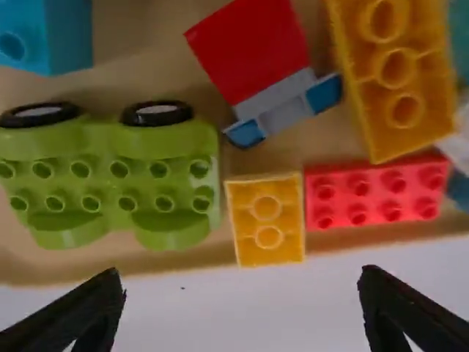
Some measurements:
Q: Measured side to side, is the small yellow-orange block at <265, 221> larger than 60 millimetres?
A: no
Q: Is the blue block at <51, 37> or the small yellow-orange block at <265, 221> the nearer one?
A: Closer: the blue block
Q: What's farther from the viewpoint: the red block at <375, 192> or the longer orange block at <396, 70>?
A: The red block lies farther out.
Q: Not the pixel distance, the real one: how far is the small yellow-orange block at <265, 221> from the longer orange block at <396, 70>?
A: Approximately 7.7 centimetres.
